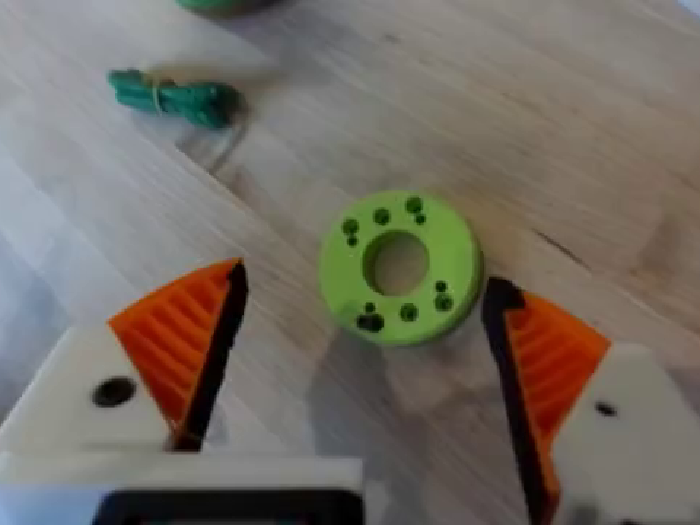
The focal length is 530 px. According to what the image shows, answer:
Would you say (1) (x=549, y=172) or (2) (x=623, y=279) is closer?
(2) (x=623, y=279)

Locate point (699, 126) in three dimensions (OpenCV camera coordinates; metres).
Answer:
(0.184, -0.072, 0.278)

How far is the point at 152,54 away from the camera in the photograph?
409mm

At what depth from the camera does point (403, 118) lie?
33.1 centimetres

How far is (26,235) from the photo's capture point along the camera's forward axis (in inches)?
15.70

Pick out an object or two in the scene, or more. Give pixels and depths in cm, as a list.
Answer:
- vegetable (175, 96): 36.1 cm
- bench (640, 162): 28.3 cm
- green disc (400, 266): 30.5 cm

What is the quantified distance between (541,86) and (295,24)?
17.7 cm

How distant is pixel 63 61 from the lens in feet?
1.437

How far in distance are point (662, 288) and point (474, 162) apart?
4.67 inches

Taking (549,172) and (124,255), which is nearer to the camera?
(549,172)

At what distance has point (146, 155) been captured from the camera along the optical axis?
0.385 m

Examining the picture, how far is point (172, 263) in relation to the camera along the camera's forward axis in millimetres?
354

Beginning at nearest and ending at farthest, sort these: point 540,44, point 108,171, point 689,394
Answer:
point 689,394
point 540,44
point 108,171

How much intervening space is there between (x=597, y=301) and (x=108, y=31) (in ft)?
1.361

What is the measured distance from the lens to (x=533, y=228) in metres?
0.291

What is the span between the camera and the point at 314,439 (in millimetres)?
299

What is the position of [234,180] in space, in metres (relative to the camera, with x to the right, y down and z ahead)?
(-0.077, -0.055, 0.356)

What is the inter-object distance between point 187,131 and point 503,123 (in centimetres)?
21.7
